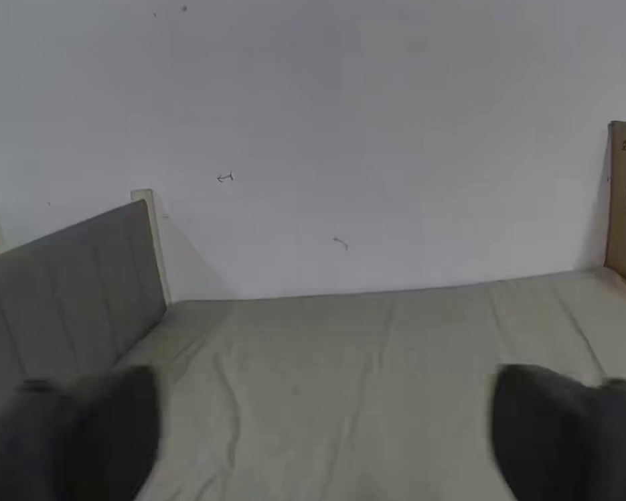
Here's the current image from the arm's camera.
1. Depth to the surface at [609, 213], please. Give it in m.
Its depth is about 1.036 m.
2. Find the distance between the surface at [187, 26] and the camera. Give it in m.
Somewhere near 0.965 m.
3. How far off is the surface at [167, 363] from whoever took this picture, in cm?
Estimated at 86.1 cm.
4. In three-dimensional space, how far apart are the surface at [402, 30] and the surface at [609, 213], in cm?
Roughly 92.2 cm in a straight line.
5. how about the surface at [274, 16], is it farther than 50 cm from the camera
yes
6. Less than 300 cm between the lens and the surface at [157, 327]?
yes
